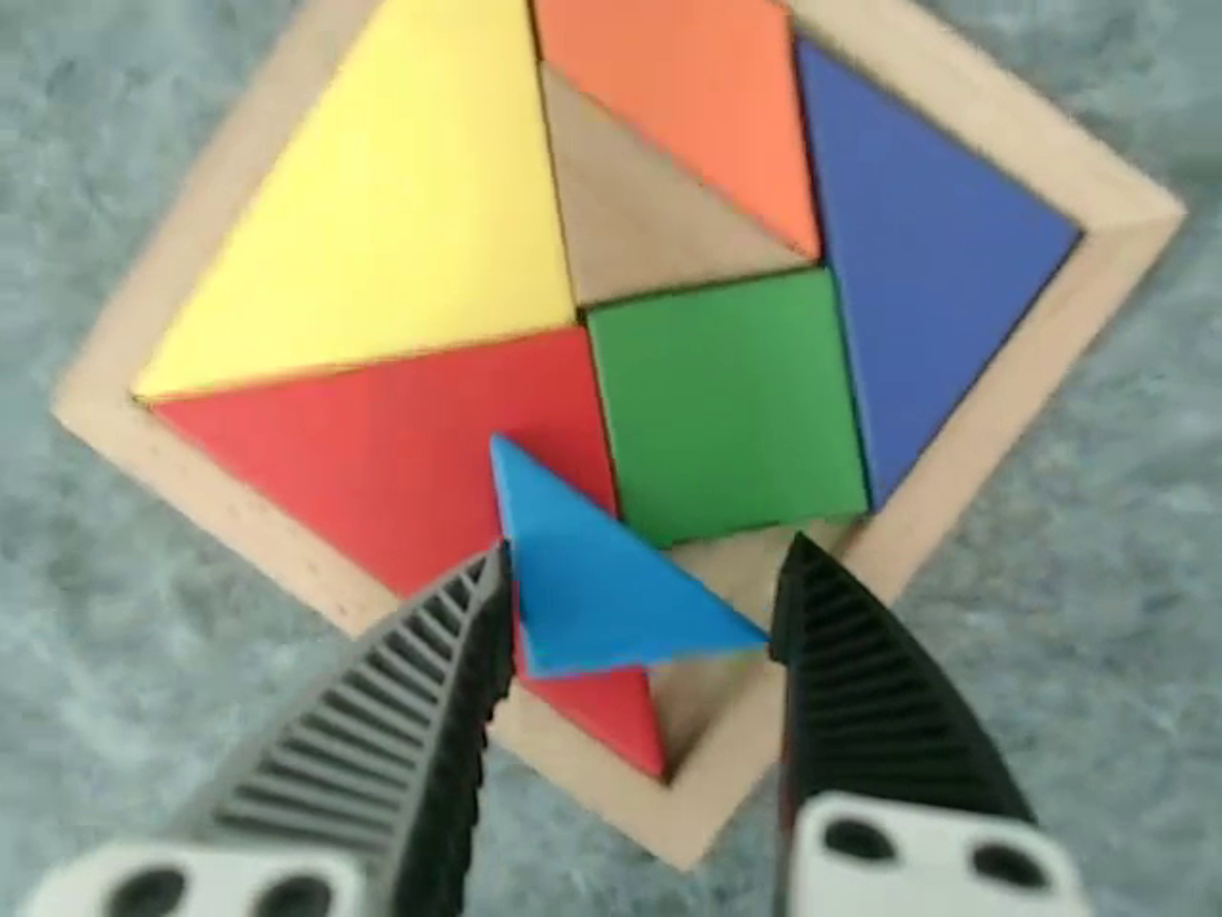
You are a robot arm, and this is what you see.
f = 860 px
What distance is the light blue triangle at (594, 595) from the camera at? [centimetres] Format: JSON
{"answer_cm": 12}
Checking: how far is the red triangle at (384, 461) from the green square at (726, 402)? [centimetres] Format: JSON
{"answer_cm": 5}
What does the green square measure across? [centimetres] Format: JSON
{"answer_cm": 3}
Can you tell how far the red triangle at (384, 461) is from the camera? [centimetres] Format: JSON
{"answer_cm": 12}
